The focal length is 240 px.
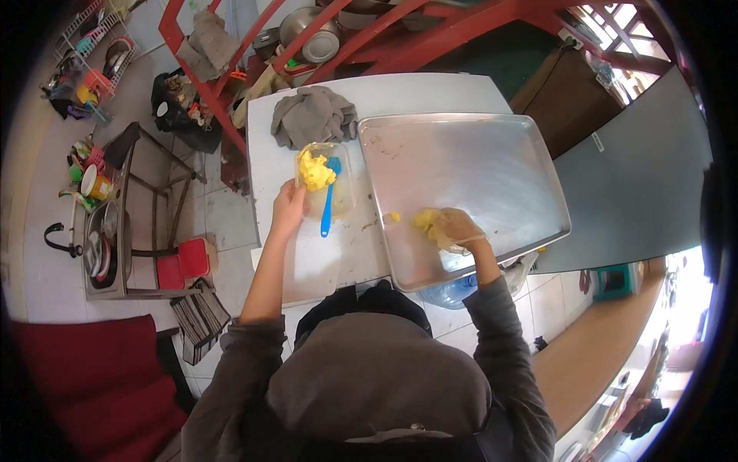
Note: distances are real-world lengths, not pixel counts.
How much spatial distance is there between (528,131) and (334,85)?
2.027 ft

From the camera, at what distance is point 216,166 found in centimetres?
132.5

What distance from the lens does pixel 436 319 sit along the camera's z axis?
1267 mm

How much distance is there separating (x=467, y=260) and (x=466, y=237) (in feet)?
0.403

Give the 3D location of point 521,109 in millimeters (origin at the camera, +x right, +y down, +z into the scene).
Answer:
(859, -611, 929)

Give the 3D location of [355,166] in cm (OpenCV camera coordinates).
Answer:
(-0.9, -13.1, 52.1)

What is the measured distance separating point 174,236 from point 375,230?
1484mm

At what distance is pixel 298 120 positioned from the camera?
1.508 ft

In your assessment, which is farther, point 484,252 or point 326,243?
point 326,243

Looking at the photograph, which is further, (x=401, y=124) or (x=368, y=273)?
(x=401, y=124)

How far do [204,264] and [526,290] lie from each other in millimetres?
2023

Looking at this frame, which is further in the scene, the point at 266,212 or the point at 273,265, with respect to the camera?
the point at 266,212

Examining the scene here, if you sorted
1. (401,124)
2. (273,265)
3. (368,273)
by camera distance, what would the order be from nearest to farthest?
(273,265)
(368,273)
(401,124)

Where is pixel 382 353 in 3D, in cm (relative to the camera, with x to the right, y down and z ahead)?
(2.3, 13.3, 21.9)

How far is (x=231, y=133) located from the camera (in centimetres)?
74.5

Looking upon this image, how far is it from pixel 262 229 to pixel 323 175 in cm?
17.6

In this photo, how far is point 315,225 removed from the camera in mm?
476

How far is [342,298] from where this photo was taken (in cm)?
117.9

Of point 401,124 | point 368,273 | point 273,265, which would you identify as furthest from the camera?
point 401,124

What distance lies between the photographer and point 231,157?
117.9 centimetres

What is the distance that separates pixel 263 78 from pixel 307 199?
447 mm

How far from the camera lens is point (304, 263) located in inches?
18.21

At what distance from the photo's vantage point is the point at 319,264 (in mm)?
466
